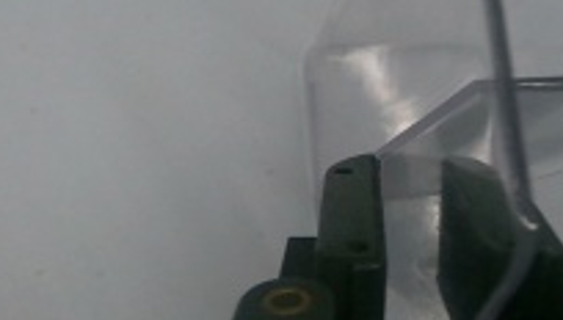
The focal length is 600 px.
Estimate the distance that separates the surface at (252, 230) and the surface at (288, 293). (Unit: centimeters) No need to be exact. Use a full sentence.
Between the surface at (252, 230) and the surface at (288, 293), the distance is 9 centimeters.
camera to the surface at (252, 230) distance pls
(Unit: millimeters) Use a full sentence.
From the lens, the surface at (252, 230) is about 156 millimeters away.
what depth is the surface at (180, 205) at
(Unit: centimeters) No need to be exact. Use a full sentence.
The distance between the lens and the surface at (180, 205) is 15 centimeters.
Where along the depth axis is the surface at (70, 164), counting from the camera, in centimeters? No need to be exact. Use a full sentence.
The range from the camera to the surface at (70, 164) is 15 centimeters.
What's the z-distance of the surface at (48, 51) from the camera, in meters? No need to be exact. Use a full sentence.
The range from the camera to the surface at (48, 51) is 0.16 meters.
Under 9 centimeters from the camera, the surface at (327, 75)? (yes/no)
No.
